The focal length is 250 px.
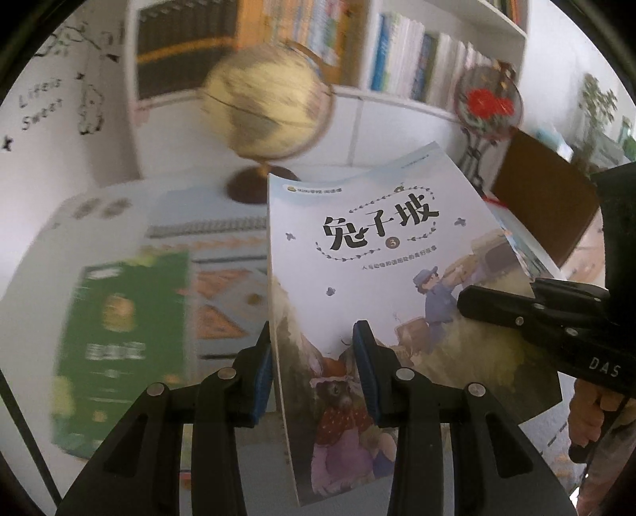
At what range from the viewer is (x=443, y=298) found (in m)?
0.139

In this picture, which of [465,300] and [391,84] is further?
[391,84]

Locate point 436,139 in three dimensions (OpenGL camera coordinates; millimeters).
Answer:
(315, 329, -522)

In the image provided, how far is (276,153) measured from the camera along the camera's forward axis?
0.346 m

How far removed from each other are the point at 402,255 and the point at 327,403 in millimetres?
108

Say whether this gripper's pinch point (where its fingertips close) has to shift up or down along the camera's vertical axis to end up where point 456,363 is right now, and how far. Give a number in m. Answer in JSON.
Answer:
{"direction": "down", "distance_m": 0.025}

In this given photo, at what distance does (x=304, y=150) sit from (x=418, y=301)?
0.332m

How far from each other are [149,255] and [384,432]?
330 mm

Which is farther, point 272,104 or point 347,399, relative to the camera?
point 272,104

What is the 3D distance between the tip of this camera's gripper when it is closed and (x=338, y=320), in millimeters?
15

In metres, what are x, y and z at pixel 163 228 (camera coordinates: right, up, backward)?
(-0.239, 0.056, -0.328)

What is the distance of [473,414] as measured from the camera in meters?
0.053

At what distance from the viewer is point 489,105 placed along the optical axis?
39.7cm

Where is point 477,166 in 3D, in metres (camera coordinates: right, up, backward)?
(0.445, 0.272, -0.526)

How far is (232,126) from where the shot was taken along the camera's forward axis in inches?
10.92

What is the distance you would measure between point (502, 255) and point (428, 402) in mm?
113

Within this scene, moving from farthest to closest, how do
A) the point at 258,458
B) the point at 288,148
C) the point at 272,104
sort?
1. the point at 288,148
2. the point at 272,104
3. the point at 258,458

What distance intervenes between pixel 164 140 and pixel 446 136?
27.00 inches

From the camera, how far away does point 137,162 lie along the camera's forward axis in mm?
417

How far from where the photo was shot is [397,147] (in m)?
0.535

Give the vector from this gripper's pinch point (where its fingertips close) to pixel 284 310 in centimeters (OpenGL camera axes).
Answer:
(-1.7, 1.0, 0.0)

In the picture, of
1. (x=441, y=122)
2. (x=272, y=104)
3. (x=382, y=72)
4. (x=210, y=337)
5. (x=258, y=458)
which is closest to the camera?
(x=258, y=458)

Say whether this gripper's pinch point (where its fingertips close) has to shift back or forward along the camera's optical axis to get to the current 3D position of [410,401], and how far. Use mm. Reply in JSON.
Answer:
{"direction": "back", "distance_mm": 65}

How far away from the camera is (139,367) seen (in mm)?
160

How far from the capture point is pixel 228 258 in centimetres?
30.0

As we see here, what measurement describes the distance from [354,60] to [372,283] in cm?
51.1

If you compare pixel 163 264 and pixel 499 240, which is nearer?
pixel 499 240
